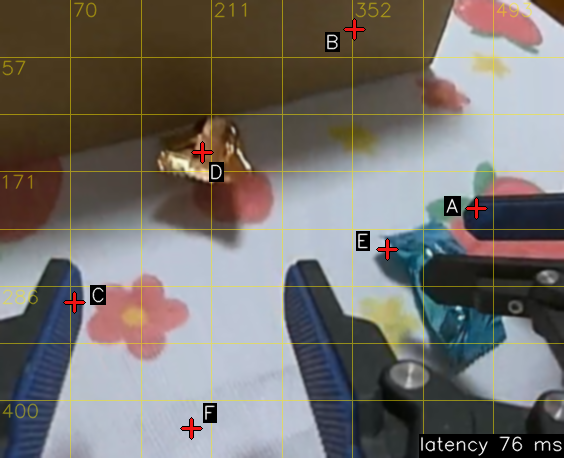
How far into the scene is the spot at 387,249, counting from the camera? 0.224 m
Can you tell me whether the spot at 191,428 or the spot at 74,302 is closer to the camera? the spot at 74,302
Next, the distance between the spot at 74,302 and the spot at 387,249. 0.144 m
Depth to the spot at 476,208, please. 0.202 m
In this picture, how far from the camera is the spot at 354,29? 0.253 m
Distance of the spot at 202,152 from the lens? 0.205 m
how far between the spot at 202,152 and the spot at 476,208 0.111 m
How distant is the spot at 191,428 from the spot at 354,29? 0.198 m
